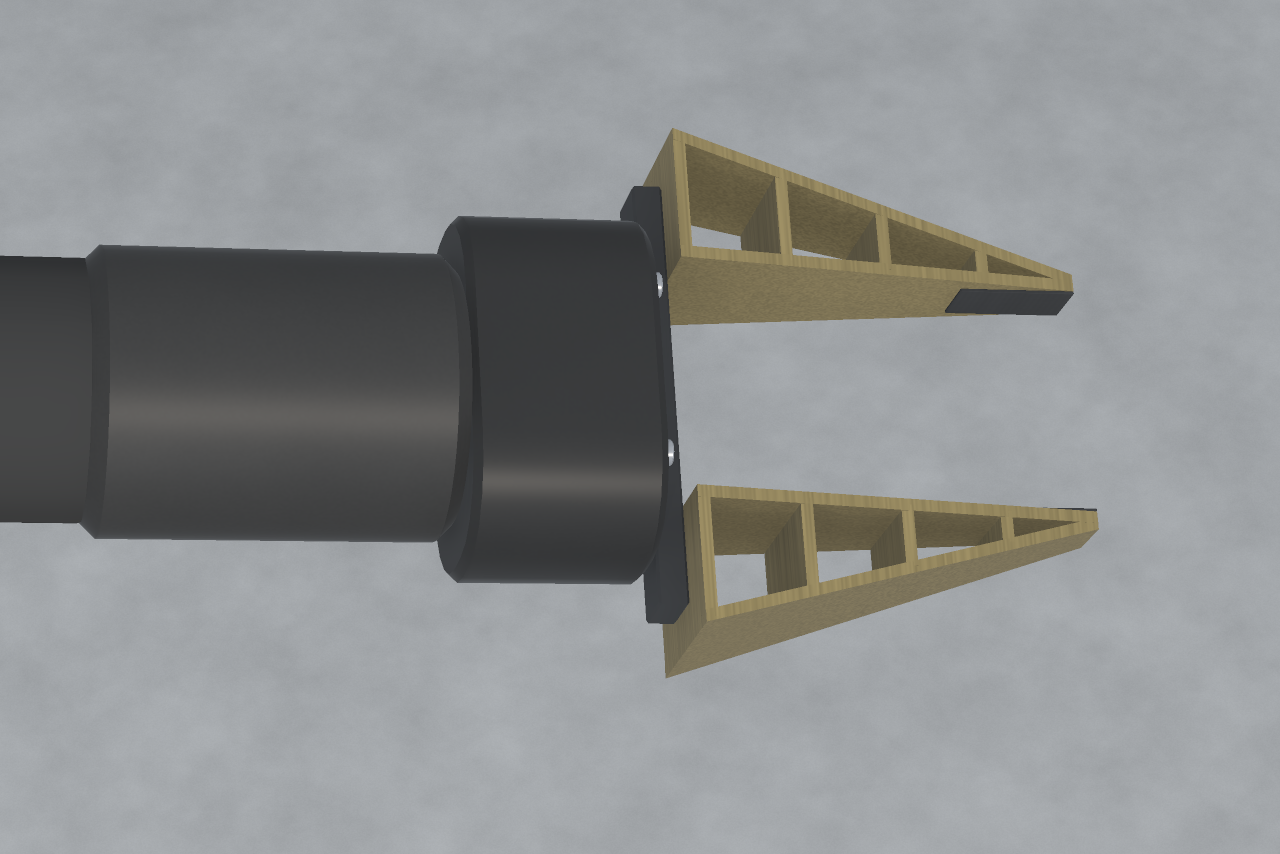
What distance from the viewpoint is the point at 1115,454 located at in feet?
7.420

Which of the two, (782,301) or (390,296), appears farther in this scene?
(782,301)

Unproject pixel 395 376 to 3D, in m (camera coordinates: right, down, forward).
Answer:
(-0.045, -0.009, 0.739)

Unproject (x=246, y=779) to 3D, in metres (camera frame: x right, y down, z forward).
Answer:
(-0.207, 0.185, 2.110)

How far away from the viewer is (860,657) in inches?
85.29

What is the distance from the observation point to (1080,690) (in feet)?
7.066

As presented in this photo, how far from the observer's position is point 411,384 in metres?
0.739

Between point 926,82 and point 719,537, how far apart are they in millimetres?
1701

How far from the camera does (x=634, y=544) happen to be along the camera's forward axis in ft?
2.472

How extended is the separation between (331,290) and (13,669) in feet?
4.747

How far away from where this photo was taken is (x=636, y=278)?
29.91 inches

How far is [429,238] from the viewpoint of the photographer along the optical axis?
2.364 metres

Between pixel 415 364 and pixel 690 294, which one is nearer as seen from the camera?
pixel 415 364

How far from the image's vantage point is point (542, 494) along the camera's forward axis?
744mm

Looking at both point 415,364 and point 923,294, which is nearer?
point 415,364

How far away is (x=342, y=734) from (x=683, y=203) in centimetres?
138.1

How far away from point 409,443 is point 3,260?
83mm

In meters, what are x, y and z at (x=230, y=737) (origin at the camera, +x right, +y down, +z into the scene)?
(-0.217, 0.164, 2.127)

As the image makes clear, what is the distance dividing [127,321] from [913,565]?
0.511 feet

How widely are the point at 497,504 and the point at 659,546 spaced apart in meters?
0.036

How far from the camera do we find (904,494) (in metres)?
2.241
